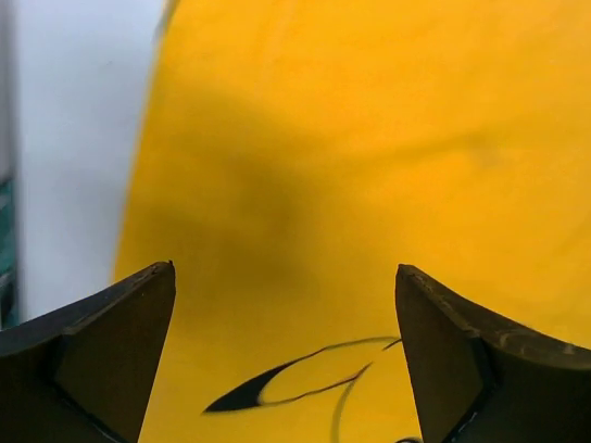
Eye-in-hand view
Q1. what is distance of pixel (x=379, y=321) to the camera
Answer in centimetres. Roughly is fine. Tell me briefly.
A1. Along the camera's viewing axis, pixel (x=379, y=321) is 27 cm out.

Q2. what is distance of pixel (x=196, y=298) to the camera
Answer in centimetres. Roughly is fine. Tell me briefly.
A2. Along the camera's viewing axis, pixel (x=196, y=298) is 26 cm out.

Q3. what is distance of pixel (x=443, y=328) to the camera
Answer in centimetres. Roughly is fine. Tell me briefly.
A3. Along the camera's viewing axis, pixel (x=443, y=328) is 10 cm out.

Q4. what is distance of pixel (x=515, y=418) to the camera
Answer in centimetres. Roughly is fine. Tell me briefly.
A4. Along the camera's viewing axis, pixel (x=515, y=418) is 6 cm out.

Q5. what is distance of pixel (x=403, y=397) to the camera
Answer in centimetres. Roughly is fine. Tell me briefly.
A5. Along the camera's viewing axis, pixel (x=403, y=397) is 29 cm out.

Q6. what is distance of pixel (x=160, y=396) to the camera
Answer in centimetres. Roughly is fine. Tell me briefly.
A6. Along the camera's viewing axis, pixel (x=160, y=396) is 28 cm out.

